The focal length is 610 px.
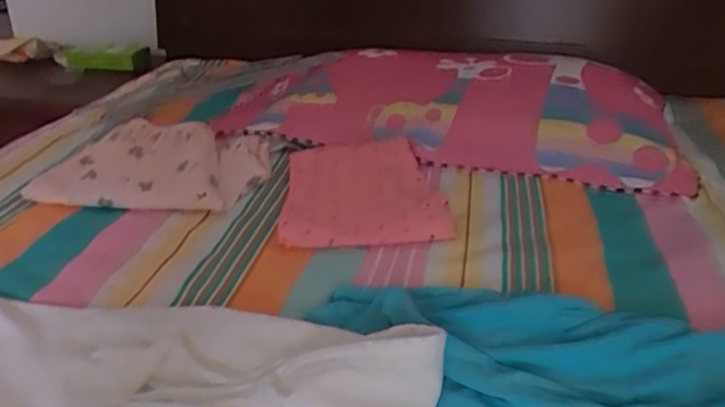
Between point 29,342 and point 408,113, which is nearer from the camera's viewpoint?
point 29,342

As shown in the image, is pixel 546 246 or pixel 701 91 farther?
pixel 701 91

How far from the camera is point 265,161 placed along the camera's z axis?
86.9cm

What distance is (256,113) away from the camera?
3.464 feet

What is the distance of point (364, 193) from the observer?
79.2cm

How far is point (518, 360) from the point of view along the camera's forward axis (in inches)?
20.89

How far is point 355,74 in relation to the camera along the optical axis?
109.8 cm

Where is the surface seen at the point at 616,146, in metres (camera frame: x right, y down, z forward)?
(0.390, -0.088, 0.931)

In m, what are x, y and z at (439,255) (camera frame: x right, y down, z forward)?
(0.091, 0.061, 0.712)

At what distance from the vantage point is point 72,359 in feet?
1.731

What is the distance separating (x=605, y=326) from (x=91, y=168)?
0.669 meters

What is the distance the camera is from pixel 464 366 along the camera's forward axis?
521mm

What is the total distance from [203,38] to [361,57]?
423mm

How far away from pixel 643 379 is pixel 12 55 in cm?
146.6

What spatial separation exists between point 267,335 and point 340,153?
420 millimetres

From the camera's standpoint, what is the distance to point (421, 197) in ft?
2.472

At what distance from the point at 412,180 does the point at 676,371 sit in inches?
15.28

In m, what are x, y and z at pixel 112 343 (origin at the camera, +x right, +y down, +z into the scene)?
(-0.224, 0.126, 0.545)

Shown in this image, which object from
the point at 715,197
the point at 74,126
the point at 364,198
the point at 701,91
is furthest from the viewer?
the point at 701,91

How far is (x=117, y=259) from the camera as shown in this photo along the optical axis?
0.691 m

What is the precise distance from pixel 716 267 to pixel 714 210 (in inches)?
7.68

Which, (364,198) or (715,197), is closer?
(364,198)

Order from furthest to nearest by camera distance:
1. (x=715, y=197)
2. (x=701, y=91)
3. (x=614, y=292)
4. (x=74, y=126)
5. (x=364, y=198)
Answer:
(x=701, y=91) > (x=74, y=126) > (x=715, y=197) > (x=364, y=198) > (x=614, y=292)
